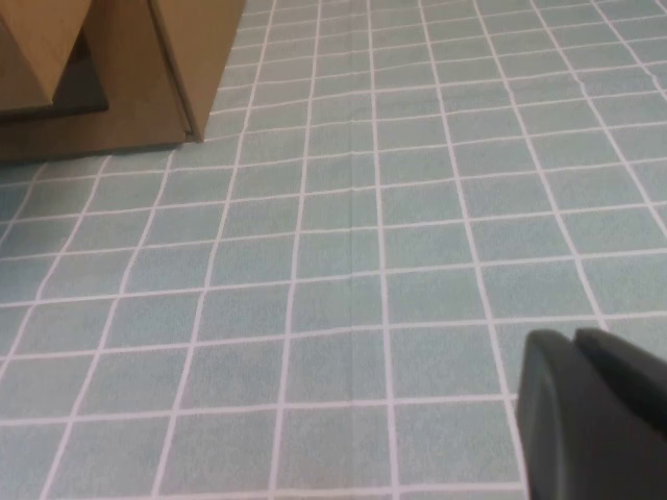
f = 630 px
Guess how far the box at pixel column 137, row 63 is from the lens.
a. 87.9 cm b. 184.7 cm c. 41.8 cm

c

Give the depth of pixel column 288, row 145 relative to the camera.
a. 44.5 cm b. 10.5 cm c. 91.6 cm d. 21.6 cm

a

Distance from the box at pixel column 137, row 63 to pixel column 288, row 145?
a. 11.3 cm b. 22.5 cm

a

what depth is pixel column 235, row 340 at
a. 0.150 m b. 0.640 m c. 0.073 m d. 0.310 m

d

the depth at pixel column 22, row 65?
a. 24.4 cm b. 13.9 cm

a

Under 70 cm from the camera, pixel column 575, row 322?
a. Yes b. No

a

